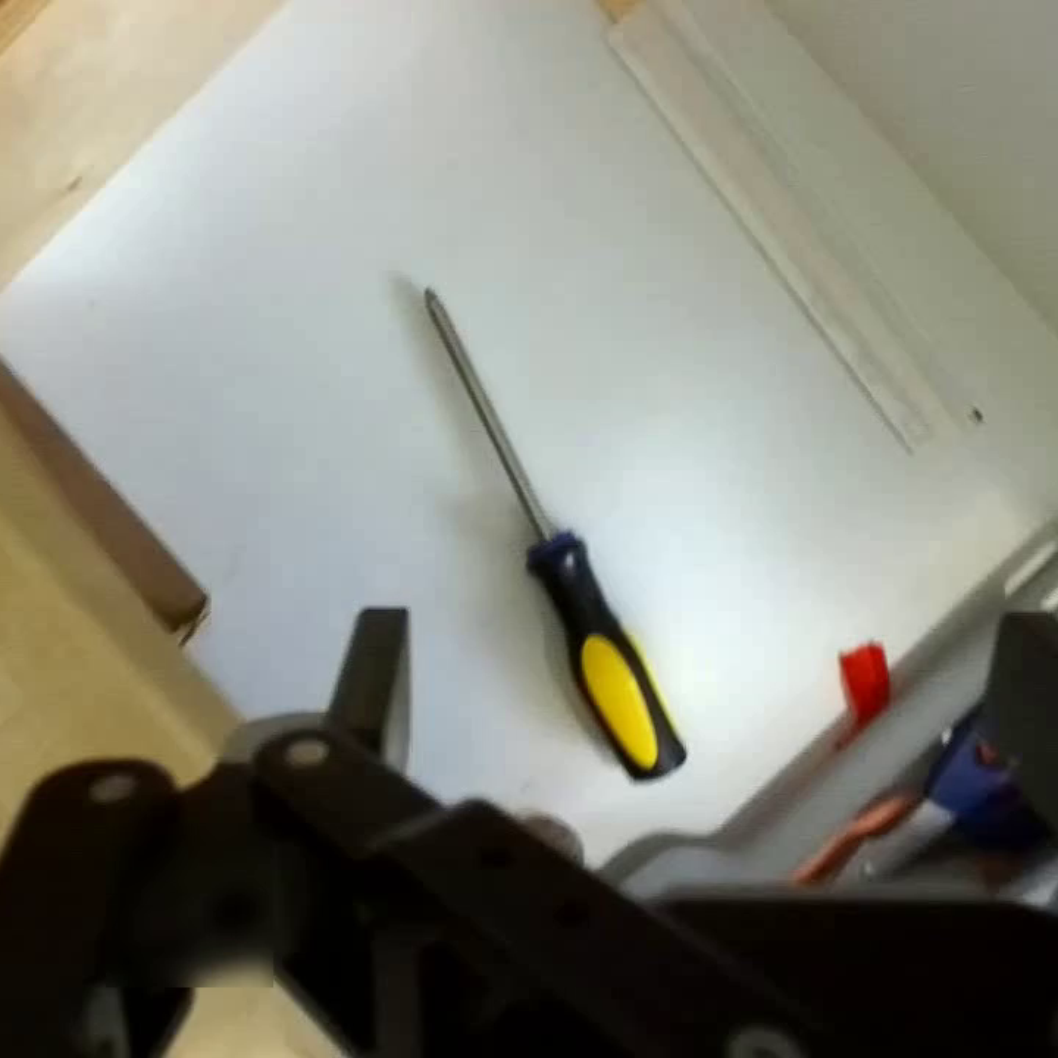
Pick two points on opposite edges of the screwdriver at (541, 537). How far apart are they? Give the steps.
Actual size: about 19.2 cm
Opposite edges: (426, 306), (660, 774)
Apparent size = sqrt((660 - 426)^2 + (774 - 306)^2) = 523 px
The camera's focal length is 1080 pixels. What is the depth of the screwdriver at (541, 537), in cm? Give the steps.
Depth = focal length * actual size / apparent size = 1080 * 19.2 / 523 = 39.6 cm
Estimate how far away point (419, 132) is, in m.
0.392
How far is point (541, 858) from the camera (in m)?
0.091
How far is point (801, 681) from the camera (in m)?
0.392
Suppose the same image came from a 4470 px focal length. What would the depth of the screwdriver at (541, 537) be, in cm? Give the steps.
Depth = focal length * actual size / apparent size = 4470 * 19.2 / 523 = 164.1 cm
